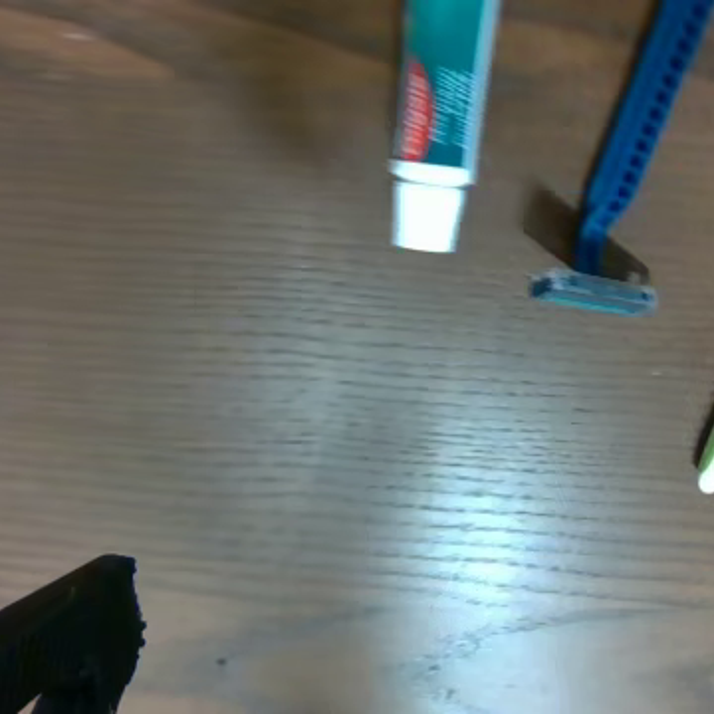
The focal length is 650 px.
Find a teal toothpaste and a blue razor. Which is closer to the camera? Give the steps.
Teal toothpaste: pixel (449, 30), depth ~ 15.4 cm
Blue razor: pixel (584, 288), depth ~ 17.8 cm
Comparison: 15.4 < 17.8
Answer: teal toothpaste
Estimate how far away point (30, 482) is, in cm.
21.8
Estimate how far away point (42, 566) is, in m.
0.231
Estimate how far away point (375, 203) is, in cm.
18.8
